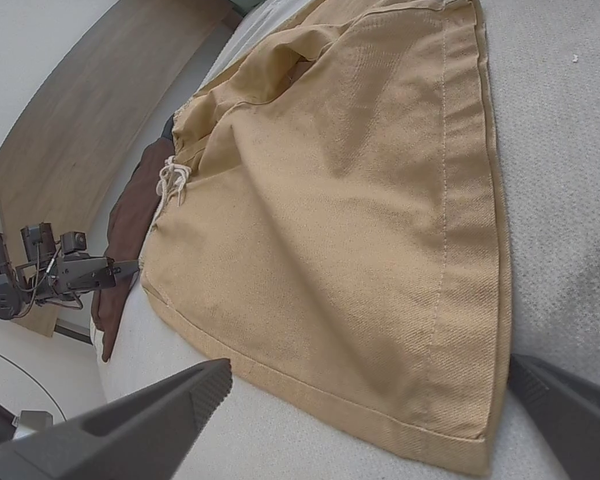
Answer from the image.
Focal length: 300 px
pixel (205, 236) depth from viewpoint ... 25 centimetres
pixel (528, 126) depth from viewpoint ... 8 centimetres
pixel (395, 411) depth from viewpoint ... 9 centimetres
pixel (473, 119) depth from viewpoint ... 10 centimetres
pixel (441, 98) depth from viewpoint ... 12 centimetres
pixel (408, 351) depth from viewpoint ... 9 centimetres
